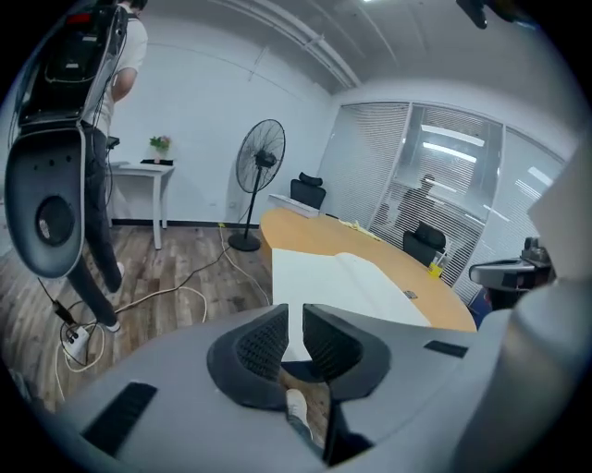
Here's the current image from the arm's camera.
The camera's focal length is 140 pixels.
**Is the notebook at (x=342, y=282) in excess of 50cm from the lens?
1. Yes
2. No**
2

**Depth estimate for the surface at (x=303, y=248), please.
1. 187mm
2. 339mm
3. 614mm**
2

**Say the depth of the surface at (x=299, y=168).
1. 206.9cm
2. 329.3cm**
1

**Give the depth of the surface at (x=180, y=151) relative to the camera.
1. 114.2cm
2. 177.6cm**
1

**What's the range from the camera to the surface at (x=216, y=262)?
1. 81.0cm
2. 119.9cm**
2

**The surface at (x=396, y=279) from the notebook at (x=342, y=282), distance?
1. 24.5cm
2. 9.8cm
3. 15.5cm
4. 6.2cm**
1

